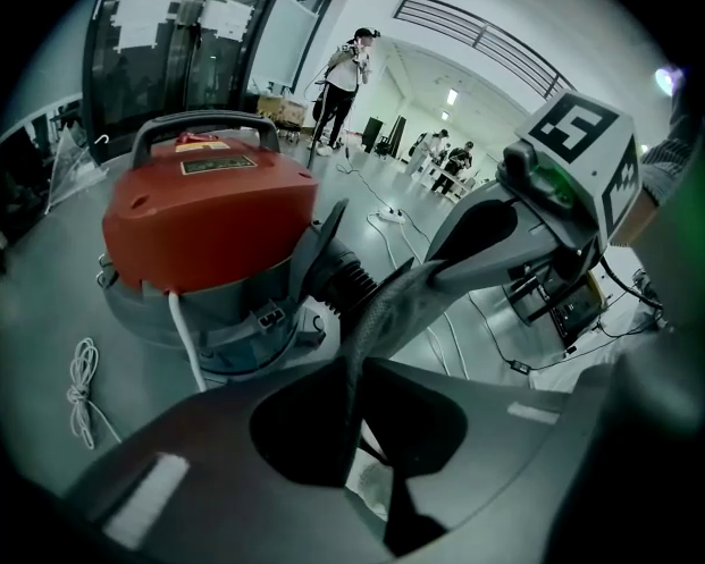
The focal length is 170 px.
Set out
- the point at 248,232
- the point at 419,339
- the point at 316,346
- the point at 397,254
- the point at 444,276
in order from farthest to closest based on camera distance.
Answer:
1. the point at 397,254
2. the point at 419,339
3. the point at 316,346
4. the point at 444,276
5. the point at 248,232

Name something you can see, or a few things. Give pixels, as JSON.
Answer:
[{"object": "grey floor", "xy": [56, 285]}, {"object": "red domed vacuum cleaner lid", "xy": [203, 210]}]

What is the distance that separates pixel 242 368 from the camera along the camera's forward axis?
0.271 m

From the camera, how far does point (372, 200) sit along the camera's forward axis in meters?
1.344

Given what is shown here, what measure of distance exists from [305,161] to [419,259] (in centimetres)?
139.0

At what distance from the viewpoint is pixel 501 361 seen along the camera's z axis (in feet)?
2.507

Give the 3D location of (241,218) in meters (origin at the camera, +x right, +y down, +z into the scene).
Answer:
(-0.073, -0.041, 0.096)

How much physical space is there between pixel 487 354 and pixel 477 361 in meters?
0.134

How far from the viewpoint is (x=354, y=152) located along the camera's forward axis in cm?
258.3

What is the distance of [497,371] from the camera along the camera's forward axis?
2.317 feet

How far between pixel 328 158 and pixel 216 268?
86.57 inches

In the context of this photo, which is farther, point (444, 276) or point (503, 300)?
point (503, 300)

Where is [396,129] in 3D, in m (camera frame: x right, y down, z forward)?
(2.098, -7.137, 6.243)

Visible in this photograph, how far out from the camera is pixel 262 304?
15.2 cm

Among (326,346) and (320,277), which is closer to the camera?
(320,277)

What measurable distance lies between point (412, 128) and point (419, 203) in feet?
25.499

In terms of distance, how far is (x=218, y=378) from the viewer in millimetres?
262

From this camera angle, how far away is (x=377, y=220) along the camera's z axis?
3.690ft
